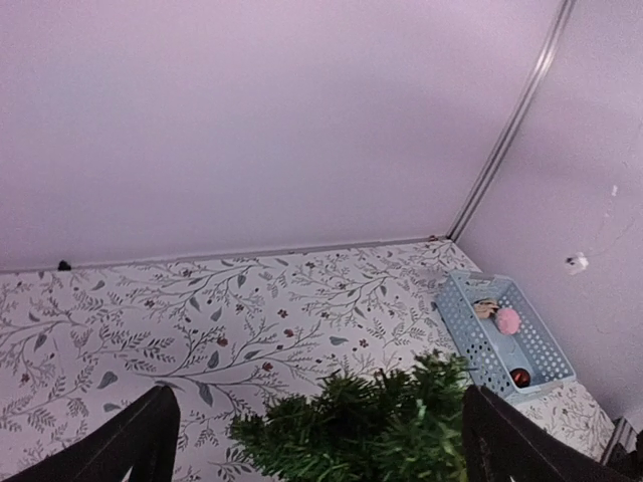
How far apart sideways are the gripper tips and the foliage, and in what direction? right: 0.038 metres
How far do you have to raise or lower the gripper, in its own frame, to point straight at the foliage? down: 0.079 metres
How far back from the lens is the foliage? ~0.166 metres
